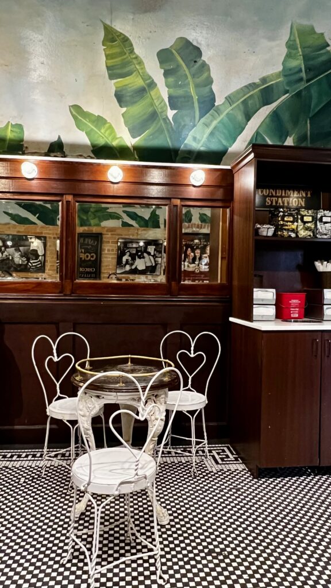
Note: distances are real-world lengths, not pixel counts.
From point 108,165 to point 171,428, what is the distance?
241 cm

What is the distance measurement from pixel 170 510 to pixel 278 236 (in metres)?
2.25

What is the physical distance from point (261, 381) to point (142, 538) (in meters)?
1.35

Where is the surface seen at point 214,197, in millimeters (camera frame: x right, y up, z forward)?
(444, 871, 3828)

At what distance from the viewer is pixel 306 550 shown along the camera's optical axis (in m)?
2.33

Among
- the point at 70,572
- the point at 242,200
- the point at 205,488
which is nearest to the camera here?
the point at 70,572

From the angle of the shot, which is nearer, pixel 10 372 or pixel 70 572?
pixel 70 572

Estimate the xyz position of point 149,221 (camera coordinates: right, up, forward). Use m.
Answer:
(-0.15, 0.65, 3.81)

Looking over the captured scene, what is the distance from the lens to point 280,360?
3180 millimetres

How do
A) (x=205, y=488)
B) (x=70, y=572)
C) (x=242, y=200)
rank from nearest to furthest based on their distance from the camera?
1. (x=70, y=572)
2. (x=205, y=488)
3. (x=242, y=200)

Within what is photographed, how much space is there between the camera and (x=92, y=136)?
3.79m

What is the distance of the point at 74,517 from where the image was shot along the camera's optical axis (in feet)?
7.35

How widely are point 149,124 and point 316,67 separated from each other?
1622mm

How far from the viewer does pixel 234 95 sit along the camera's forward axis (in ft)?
12.7

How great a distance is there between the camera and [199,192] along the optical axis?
3.80 metres

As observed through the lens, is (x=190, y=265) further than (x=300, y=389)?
Yes

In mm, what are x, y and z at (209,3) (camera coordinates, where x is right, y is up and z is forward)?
(363, 2402, 3492)

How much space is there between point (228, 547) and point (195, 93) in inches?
139

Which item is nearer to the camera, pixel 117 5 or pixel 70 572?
pixel 70 572

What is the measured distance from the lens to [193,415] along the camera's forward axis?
3.74 m

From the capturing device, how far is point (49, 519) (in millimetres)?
2588

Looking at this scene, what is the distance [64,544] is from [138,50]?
3.73m

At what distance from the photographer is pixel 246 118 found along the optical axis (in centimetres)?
394
